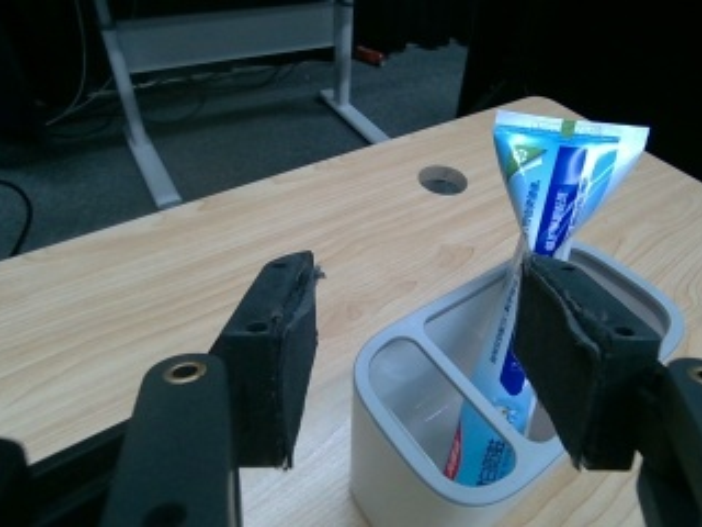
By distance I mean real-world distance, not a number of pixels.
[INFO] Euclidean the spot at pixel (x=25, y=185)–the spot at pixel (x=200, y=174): 0.49 metres
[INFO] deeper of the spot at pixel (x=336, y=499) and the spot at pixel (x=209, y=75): The spot at pixel (x=209, y=75)
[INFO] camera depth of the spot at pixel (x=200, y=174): 1.49 metres
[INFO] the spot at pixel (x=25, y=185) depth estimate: 1.41 metres
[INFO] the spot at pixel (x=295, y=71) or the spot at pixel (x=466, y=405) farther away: The spot at pixel (x=295, y=71)
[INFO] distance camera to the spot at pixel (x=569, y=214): 0.18 metres
